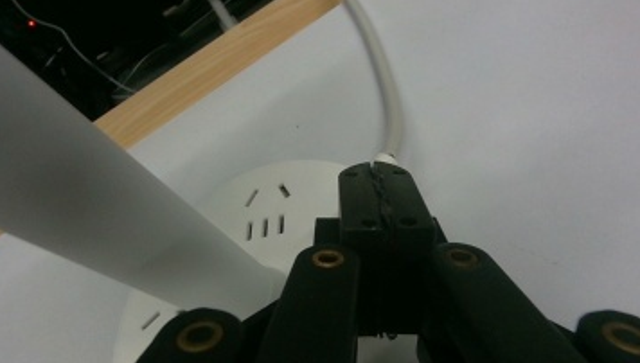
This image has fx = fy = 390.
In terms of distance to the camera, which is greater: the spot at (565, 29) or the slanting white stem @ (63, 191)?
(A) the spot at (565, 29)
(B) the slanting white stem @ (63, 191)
A

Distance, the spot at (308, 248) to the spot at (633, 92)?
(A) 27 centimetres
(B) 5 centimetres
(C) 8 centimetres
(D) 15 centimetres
D

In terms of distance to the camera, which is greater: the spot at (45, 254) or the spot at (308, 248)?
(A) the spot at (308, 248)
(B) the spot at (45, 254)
B

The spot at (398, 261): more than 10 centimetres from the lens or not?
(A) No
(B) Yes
A

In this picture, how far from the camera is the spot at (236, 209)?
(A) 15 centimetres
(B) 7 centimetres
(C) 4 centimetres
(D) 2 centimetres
A

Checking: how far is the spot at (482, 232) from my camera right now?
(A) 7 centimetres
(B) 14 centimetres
B

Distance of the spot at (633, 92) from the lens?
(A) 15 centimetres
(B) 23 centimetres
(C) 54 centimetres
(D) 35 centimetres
A

